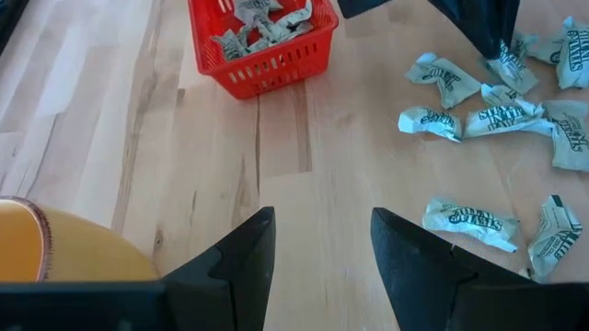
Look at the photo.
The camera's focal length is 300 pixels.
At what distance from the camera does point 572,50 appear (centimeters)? 22 cm
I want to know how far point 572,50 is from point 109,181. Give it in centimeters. 39 cm
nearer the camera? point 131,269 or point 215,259 point 215,259
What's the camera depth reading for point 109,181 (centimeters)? 27 cm
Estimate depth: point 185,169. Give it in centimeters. 26 cm
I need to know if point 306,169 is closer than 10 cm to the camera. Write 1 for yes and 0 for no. 0
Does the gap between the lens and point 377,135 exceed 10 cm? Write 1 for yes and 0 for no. 1
